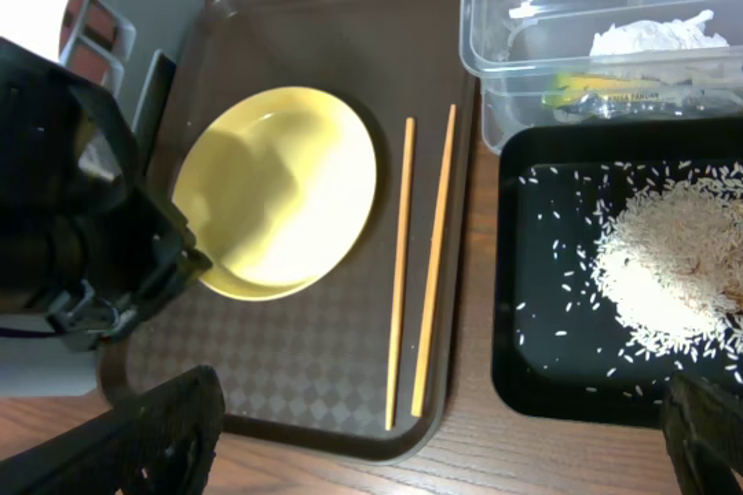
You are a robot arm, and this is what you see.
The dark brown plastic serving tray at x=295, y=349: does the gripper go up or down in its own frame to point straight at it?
down

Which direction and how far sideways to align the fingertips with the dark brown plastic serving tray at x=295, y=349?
111mm to the left

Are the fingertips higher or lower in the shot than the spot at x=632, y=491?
higher

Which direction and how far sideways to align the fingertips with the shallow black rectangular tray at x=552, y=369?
76mm to the right

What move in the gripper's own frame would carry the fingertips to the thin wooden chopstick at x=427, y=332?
8mm to the left; 117mm down; 192mm forward

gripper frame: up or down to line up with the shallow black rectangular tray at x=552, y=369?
down

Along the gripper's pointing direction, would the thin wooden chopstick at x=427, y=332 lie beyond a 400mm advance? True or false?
false

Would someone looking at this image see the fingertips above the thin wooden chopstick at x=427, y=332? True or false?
false

